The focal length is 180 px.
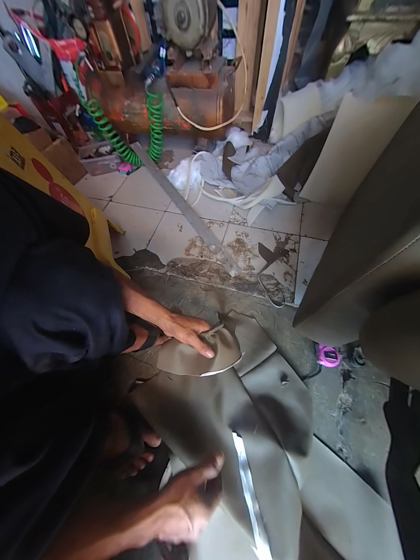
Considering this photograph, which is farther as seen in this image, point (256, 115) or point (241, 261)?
point (256, 115)

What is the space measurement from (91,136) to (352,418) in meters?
1.643

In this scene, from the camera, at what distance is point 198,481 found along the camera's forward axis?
0.304 m

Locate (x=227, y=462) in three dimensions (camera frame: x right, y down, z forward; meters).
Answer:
(0.043, 0.432, 0.419)

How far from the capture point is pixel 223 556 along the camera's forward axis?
1.259ft

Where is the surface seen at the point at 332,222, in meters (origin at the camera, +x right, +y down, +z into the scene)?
(0.503, -0.238, 0.728)

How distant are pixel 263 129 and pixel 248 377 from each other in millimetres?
1180

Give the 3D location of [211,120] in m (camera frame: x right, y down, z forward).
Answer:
(0.006, -0.666, 0.737)

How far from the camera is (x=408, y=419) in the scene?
0.267 m

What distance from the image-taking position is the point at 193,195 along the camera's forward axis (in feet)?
2.827

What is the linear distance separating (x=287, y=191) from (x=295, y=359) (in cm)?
70.0

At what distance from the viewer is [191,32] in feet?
1.911

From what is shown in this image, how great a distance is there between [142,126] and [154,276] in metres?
0.717

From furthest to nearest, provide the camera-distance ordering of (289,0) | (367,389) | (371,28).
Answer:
(371,28)
(289,0)
(367,389)

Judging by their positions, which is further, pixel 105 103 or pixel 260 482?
pixel 105 103

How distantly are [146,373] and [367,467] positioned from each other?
59.9cm

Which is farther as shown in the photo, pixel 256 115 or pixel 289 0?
pixel 256 115

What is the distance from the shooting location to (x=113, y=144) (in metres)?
0.865

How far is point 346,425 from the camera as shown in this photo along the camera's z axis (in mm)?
463

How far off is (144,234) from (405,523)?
0.910 meters

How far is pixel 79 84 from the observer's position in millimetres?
844

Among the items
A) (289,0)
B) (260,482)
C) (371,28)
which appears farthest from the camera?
(371,28)

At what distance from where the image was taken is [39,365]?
0.676 ft
